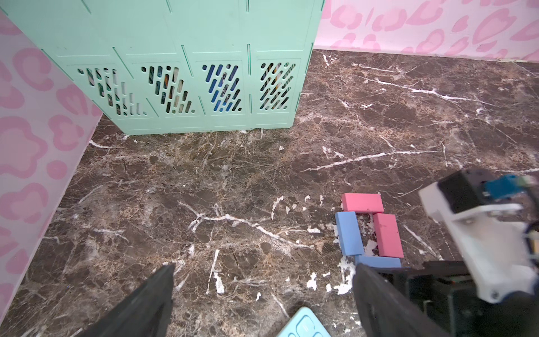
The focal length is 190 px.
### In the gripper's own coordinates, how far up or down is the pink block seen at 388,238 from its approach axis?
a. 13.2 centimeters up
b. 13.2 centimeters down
b

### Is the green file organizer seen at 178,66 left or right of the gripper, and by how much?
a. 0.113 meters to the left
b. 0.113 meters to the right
a

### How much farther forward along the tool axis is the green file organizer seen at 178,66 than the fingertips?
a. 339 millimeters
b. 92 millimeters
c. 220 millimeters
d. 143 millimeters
c

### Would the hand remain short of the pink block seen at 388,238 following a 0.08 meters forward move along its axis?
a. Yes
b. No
a

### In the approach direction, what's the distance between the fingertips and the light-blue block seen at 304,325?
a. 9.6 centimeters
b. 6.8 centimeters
b

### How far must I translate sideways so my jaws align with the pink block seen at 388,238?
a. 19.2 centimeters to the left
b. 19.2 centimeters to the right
b

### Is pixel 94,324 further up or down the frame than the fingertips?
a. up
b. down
b

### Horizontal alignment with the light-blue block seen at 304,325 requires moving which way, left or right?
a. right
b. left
a

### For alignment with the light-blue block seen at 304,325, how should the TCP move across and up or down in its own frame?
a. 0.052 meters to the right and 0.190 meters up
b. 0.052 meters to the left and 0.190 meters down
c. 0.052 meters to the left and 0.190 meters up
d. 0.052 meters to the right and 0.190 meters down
d

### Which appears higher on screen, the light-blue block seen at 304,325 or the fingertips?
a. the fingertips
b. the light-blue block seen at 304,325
a

